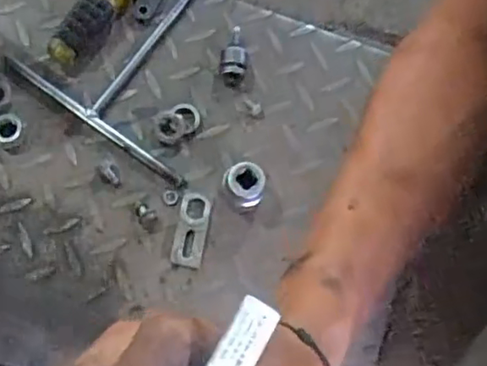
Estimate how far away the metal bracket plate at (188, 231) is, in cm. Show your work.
Edges: (199, 192), (184, 267)
Physical size ~ 6.3 cm
Size in the image = sqrt((199 - 184)**2 + (267 - 192)**2) = 76 px
Focal length ~ 570 px
Distance = focal length * physical size / size in the image = 570 * 6.3 / 76 = 47.2 cm
